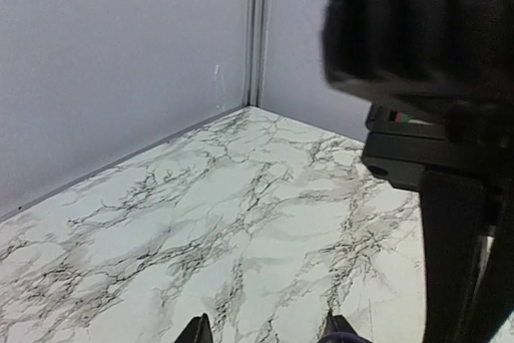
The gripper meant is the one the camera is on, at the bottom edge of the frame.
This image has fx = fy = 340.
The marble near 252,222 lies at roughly 403 millimetres from the camera.
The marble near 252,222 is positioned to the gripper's left.
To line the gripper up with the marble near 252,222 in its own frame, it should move 16 millimetres left and 153 millimetres down.
